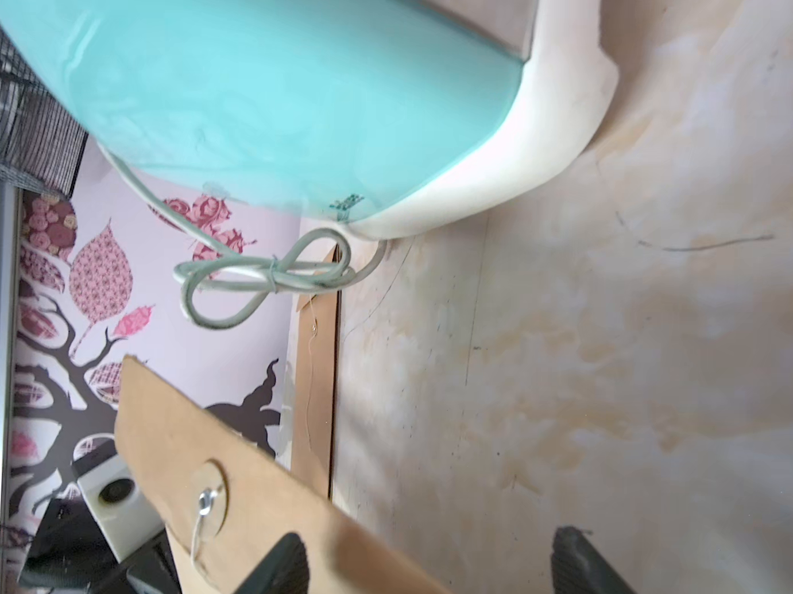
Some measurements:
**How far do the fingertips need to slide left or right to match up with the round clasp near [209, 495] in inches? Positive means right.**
-3.6

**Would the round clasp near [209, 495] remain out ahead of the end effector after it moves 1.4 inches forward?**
Yes.

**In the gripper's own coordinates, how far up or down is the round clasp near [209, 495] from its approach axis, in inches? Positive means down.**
1.5

